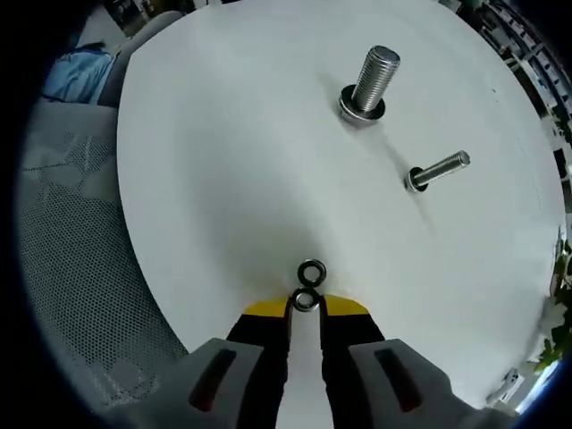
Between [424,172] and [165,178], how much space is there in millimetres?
204

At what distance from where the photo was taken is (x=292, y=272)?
0.124m

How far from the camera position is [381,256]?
0.126 metres

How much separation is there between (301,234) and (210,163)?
0.089m

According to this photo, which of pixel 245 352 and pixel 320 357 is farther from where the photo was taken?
pixel 320 357

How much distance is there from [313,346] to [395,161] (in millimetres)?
158

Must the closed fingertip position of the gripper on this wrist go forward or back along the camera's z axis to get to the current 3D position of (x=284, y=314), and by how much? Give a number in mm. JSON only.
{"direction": "back", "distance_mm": 43}

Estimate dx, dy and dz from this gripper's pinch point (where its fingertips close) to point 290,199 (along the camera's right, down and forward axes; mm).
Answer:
(-20, -64, 1)

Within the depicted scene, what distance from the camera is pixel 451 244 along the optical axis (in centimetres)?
12.7

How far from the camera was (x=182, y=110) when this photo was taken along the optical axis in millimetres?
136

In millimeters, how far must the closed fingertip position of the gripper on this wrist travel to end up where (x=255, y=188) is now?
85

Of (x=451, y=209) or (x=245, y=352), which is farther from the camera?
(x=451, y=209)

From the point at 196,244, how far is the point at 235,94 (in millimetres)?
132

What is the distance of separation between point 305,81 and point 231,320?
208mm

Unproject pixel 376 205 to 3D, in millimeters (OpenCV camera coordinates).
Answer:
(54, -6, 129)

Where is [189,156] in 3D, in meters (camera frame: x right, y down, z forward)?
(-0.094, -0.047, 0.131)

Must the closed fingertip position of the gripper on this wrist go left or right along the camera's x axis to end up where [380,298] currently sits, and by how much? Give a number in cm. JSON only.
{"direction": "right", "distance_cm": 4.7}

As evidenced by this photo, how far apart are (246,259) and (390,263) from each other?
0.341ft

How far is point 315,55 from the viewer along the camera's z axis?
0.143 meters

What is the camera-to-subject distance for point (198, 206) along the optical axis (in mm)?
127

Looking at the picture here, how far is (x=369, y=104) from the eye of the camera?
111mm

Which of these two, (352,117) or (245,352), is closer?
(245,352)

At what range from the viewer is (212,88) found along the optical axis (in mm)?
138

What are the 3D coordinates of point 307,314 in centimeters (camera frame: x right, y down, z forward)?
(0.3, 7.2, 12.1)

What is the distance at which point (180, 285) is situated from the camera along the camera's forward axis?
4.78 inches
